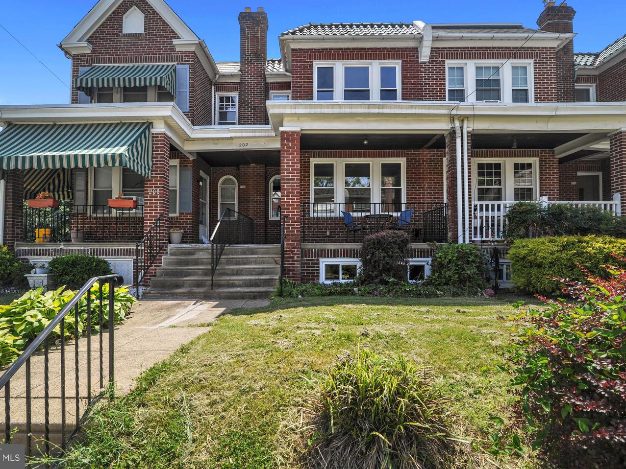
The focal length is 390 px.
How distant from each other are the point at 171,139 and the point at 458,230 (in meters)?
7.97

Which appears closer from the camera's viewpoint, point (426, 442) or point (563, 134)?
point (426, 442)

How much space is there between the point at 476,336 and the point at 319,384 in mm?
2276

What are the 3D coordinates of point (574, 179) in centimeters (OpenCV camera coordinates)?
(925, -194, 1404)

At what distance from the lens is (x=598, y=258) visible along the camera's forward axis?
24.4ft

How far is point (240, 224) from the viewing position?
12131 millimetres

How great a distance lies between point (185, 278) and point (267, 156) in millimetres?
5560

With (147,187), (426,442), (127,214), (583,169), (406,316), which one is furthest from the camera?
(583,169)

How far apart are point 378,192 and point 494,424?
9.79 metres

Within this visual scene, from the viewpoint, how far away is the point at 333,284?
8917mm

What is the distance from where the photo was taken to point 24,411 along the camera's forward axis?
9.24ft

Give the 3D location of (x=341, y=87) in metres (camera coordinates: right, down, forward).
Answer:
(0.92, -4.70, 12.46)

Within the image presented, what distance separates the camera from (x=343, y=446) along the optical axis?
8.55ft

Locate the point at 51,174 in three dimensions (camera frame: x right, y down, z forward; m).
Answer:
(-8.61, -1.97, 12.49)

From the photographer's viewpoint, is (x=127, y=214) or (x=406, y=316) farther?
(x=127, y=214)

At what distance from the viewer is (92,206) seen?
11.6 m

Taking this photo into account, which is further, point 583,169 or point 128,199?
point 583,169

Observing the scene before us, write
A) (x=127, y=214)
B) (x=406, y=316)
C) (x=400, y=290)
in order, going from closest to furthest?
(x=406, y=316), (x=400, y=290), (x=127, y=214)

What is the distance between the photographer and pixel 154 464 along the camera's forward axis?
2.54m

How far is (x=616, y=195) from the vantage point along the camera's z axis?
9.99 metres

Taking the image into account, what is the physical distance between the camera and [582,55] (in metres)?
15.7

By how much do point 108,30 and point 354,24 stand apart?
332 inches

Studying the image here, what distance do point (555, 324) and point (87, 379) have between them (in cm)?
365
